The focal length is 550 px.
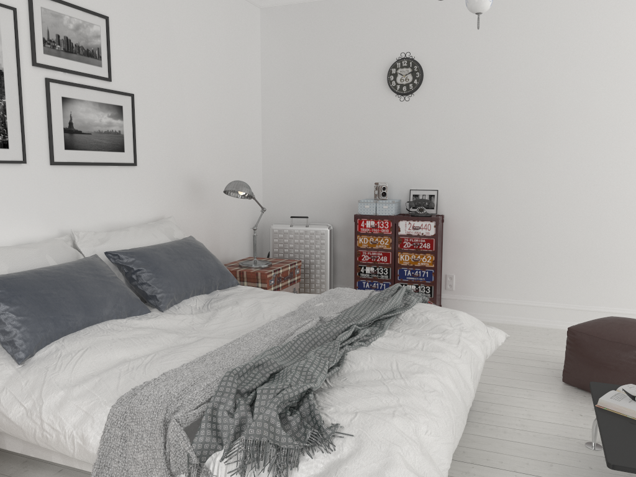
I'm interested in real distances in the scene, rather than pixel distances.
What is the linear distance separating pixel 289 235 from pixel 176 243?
1.74m

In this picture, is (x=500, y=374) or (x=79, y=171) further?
(x=500, y=374)

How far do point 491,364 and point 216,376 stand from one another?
94.9 inches

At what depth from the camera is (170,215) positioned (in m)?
4.20

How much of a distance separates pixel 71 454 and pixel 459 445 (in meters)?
1.74

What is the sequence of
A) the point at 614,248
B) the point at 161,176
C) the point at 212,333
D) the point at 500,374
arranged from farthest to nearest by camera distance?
the point at 614,248, the point at 161,176, the point at 500,374, the point at 212,333

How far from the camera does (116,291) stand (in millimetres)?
2789

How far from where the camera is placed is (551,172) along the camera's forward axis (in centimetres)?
455

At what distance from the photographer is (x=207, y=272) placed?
3485 mm

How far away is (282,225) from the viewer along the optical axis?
5.18 metres

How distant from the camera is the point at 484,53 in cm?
463

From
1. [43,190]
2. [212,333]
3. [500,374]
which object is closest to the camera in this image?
[212,333]

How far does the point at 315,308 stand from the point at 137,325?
931 mm

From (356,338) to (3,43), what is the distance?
2340 millimetres

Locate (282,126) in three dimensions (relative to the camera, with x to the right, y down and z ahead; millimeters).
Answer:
(-350, -1100, 5405)

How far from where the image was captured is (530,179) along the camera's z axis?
15.1 feet

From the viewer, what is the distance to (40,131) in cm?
309

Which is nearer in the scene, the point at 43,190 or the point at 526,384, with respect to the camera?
the point at 43,190

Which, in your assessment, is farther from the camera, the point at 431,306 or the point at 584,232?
the point at 584,232

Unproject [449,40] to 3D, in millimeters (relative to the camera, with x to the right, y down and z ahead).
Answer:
(1133, -1697, 4726)

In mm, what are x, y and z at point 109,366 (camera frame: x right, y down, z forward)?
(-864, 532, 2283)

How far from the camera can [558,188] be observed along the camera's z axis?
4541 mm

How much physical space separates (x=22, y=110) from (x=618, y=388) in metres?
3.28
